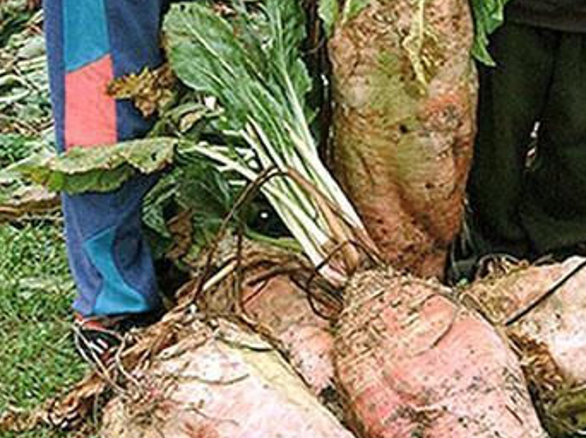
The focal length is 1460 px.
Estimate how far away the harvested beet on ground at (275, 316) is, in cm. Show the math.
Opposite edges: (209, 295), (332, 403)
Physical span ≈ 35.4 cm
Span in the image = √((332 - 209)² + (403 - 295)²) = 164 px
Depth = focal length · physical span / span in the image = 1460 · 35.4 / 164 = 315.1 cm
